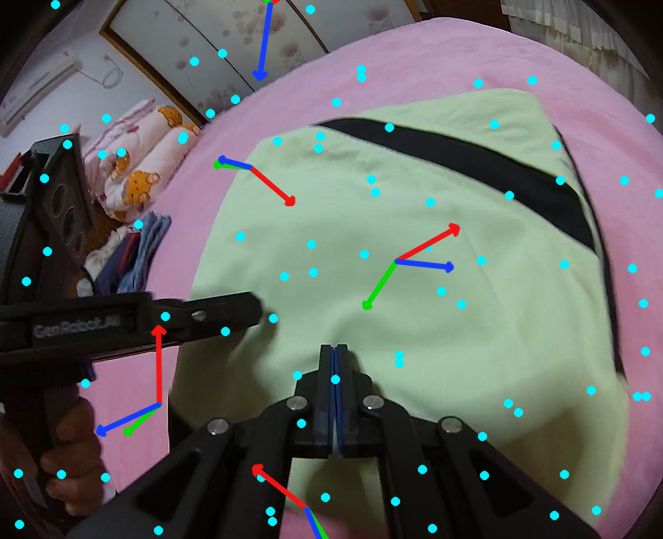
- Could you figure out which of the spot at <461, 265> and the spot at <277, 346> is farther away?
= spot at <277, 346>
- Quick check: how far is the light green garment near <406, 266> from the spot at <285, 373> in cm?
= 8.5
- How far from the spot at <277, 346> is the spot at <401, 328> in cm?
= 6.9
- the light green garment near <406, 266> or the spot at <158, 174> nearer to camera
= light green garment near <406, 266>
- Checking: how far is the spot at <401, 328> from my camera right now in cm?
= 11.3
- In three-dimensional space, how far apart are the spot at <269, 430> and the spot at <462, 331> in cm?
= 8.8
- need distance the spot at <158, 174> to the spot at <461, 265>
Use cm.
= 135.0
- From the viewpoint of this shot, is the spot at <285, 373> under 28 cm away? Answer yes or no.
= Yes.
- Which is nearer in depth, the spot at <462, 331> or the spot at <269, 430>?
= spot at <269, 430>
